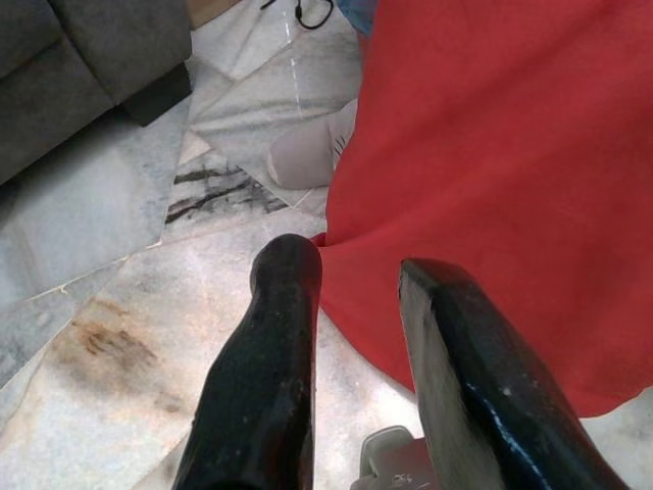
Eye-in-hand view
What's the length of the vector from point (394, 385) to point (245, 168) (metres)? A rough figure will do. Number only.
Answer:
0.42
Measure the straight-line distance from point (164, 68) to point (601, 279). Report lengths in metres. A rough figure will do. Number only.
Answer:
0.70
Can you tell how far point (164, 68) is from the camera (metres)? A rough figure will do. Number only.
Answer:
0.70
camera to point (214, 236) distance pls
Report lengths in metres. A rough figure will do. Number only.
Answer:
0.65
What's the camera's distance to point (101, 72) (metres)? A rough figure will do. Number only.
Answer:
0.62
